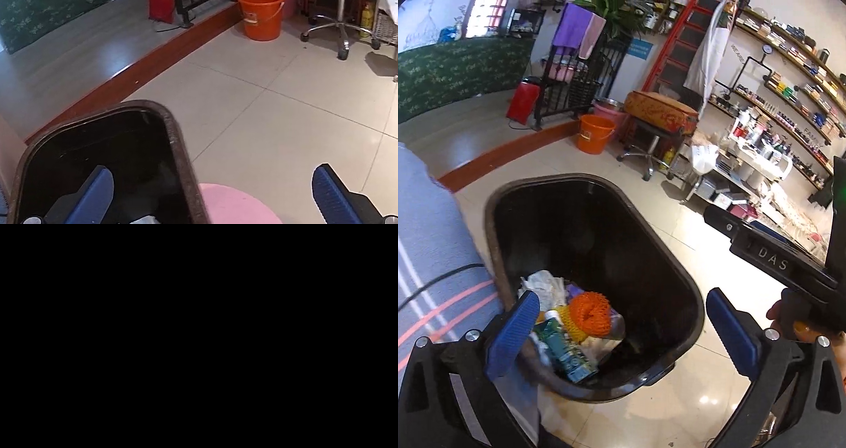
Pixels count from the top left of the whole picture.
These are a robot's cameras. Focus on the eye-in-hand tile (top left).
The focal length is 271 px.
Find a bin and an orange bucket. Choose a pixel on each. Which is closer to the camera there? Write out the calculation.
Bin: pixel (143, 106), depth ≈ 31.2 cm
Orange bucket: pixel (261, 14), depth ≈ 148.3 cm
Comparison: 31.2 < 148.3
Closer to the camera: bin
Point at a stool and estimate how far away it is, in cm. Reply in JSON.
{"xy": [342, 8], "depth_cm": 138.5}
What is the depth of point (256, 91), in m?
1.232
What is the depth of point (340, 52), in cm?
135.8
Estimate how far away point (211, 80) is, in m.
1.349
